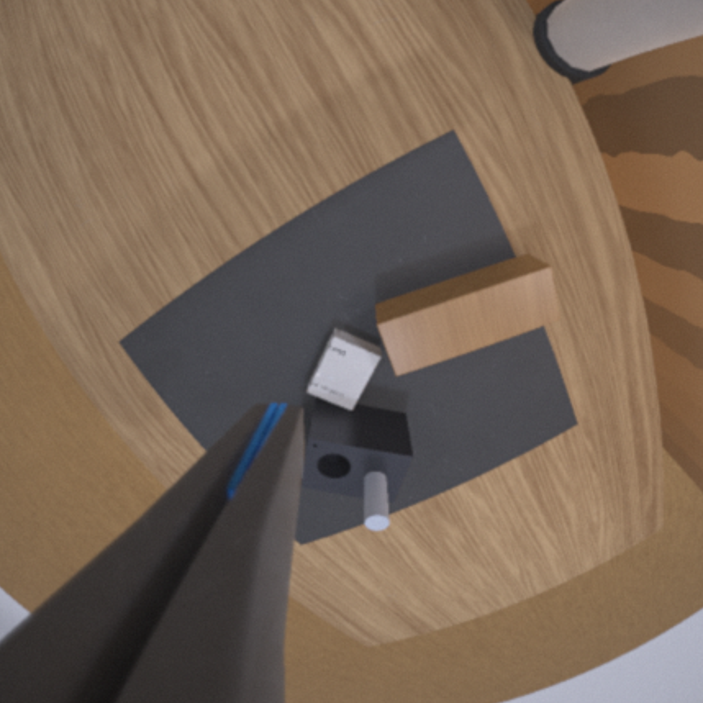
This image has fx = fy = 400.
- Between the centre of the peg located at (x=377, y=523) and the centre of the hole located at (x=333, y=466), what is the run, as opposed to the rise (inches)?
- 1.8 inches
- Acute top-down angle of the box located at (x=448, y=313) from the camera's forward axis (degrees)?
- 66 deg
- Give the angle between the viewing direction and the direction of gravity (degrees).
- 25 deg
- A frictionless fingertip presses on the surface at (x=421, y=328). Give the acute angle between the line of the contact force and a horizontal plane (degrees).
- 90 deg
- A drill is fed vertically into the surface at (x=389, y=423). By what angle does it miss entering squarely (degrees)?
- 90 deg
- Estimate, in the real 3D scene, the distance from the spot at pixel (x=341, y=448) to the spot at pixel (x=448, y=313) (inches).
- 6.4 inches
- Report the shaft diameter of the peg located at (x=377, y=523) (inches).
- 0.9 inches
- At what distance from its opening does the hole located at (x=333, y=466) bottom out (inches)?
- 1.0 inches
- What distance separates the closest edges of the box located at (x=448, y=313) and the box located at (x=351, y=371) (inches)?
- 0.4 inches
